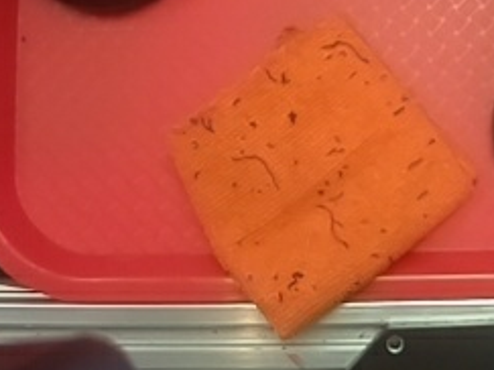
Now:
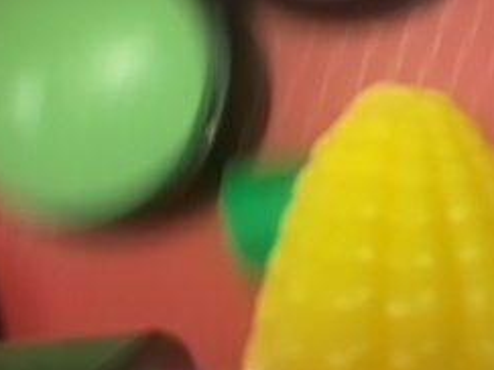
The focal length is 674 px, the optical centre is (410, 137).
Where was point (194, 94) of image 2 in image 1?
out of view
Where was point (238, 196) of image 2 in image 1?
out of view
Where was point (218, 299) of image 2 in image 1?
out of view
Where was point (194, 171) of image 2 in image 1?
out of view
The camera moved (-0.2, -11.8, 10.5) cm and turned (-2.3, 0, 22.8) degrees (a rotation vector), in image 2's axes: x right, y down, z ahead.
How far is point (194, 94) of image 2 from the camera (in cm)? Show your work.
In image 1: out of view, so can't triangulate
Depth by eye: about 16.4 cm
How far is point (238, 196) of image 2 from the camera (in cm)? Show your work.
In image 1: out of view, so can't triangulate
Depth by eye: about 16.6 cm
